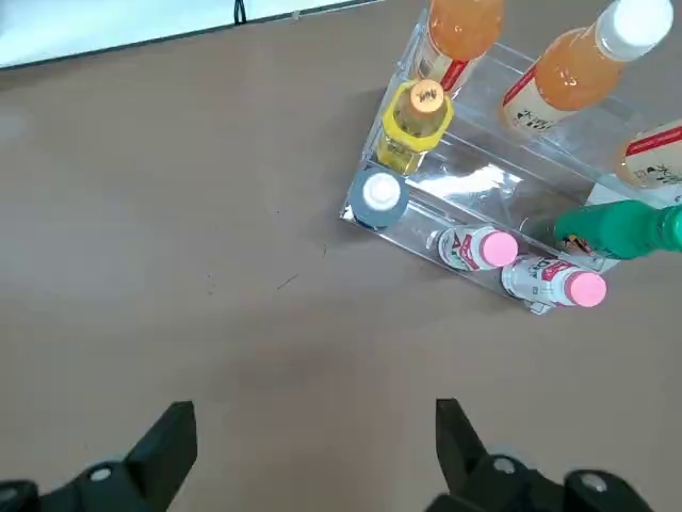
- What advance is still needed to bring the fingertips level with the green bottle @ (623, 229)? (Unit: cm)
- About 27.5 cm
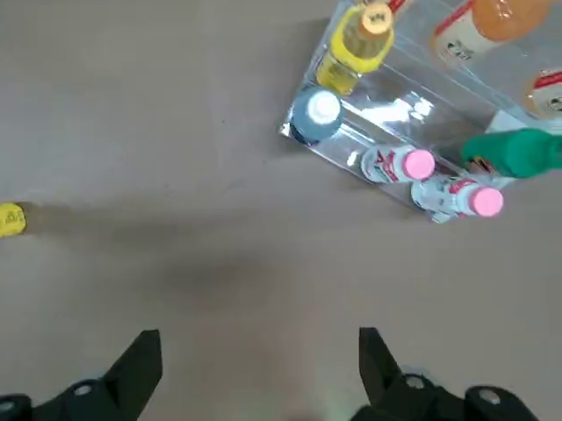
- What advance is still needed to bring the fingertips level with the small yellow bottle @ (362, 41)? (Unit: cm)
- About 20.4 cm
